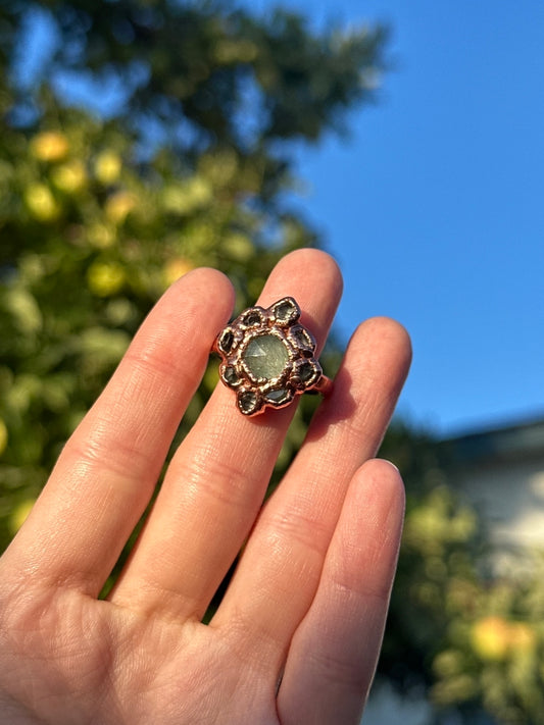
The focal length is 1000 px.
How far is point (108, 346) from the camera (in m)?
0.23
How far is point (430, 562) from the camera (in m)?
0.29
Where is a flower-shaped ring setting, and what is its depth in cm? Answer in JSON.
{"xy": [268, 357], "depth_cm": 21.0}
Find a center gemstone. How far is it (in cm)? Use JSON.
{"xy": [265, 356], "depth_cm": 21.1}
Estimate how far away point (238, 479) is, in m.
0.20
